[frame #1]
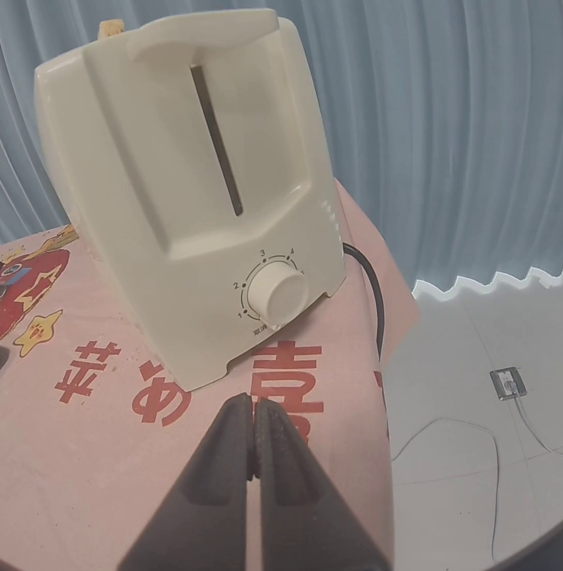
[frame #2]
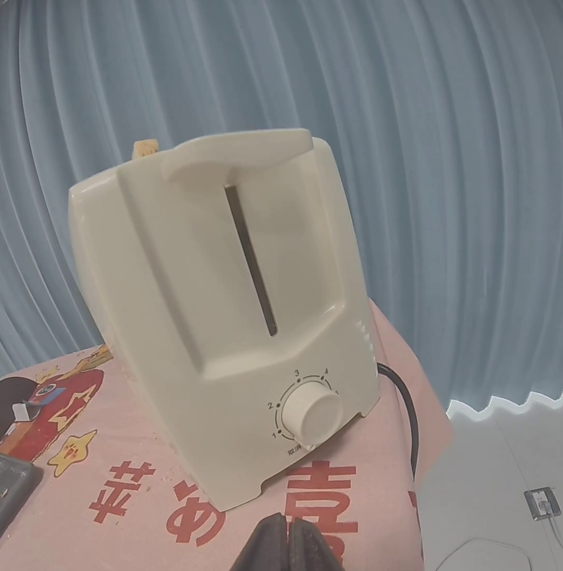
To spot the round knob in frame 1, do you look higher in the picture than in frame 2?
yes
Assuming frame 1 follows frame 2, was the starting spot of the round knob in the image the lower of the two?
yes
